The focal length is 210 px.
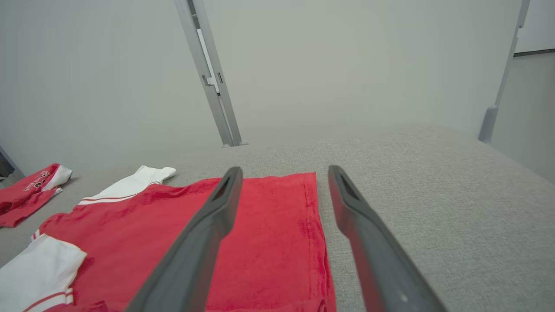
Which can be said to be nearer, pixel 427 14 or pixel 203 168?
pixel 203 168

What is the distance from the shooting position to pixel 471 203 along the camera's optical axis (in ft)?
0.81

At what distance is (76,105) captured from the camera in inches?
30.43

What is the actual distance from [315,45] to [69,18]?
79.2cm

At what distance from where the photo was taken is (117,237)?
286 mm

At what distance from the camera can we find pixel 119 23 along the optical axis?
0.65 meters

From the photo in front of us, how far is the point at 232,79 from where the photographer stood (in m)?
0.73

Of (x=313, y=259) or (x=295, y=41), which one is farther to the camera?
(x=295, y=41)

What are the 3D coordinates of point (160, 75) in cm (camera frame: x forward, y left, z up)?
(72.4, 39.9, 27.4)

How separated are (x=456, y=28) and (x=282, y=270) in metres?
0.87

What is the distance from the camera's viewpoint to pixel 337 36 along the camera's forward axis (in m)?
0.66

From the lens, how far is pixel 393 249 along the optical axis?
0.209 ft

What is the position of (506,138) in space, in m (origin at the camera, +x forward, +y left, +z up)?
(0.812, -0.914, 0.068)

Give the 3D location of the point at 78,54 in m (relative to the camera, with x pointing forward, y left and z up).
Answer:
(0.691, 0.672, 0.342)

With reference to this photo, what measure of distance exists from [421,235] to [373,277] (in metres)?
0.21

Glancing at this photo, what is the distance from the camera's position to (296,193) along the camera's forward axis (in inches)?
11.14

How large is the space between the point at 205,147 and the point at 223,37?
15.91 inches

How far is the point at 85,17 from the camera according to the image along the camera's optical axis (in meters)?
0.64

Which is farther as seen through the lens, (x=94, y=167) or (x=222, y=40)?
(x=94, y=167)

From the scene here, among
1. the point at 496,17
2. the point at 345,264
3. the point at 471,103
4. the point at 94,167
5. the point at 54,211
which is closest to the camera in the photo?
the point at 345,264

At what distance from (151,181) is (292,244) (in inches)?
11.96

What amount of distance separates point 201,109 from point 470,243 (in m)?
0.78

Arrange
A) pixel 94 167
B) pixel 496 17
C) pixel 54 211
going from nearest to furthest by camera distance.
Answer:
pixel 54 211, pixel 496 17, pixel 94 167
